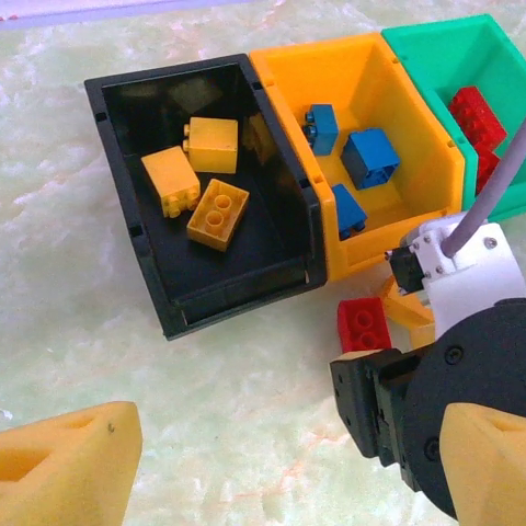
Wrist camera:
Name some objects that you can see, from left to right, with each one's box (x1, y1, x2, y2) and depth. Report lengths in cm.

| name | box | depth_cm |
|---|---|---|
| black plastic bin | [85, 55, 327, 339] | 34.9 |
| yellow toy brick | [141, 147, 201, 218] | 32.4 |
| yellow toy brick | [183, 117, 238, 174] | 34.2 |
| yellow toy brick | [187, 179, 249, 252] | 33.7 |
| orange plastic bin | [250, 34, 465, 281] | 38.5 |
| blue toy brick | [302, 104, 339, 156] | 36.7 |
| blue toy brick | [332, 184, 367, 240] | 35.4 |
| red toy brick | [338, 297, 392, 353] | 31.9 |
| blue toy brick | [341, 128, 400, 190] | 36.2 |
| red toy brick | [449, 85, 507, 151] | 41.2 |
| red toy brick | [476, 149, 500, 195] | 38.9 |

